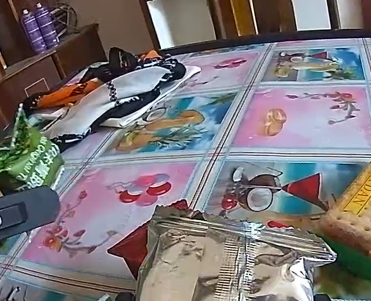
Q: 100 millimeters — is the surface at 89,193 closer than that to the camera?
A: no
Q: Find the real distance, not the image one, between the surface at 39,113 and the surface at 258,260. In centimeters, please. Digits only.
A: 53.2
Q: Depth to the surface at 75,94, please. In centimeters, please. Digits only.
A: 53.8
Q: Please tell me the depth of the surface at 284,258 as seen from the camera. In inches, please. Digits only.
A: 4.2
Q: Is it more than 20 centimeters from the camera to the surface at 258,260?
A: no
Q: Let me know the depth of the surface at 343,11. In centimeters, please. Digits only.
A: 137.2
